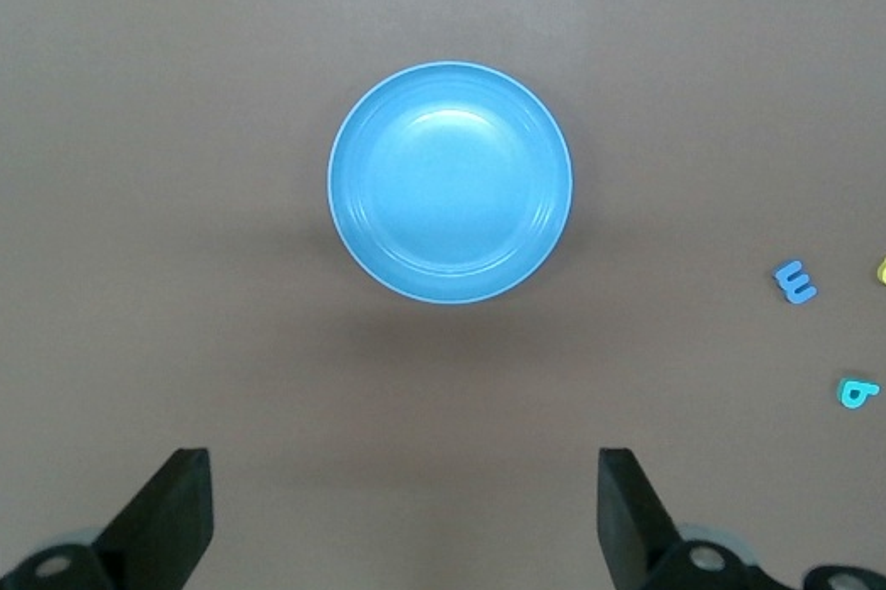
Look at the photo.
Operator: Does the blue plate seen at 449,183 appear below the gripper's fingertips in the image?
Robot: No.
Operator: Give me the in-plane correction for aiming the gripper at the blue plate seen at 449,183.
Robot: Right: 1.2 centimeters, then up: 5.3 centimeters.
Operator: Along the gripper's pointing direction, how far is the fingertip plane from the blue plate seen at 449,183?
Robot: 39.0 centimeters.
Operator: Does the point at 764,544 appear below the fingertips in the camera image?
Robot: Yes.
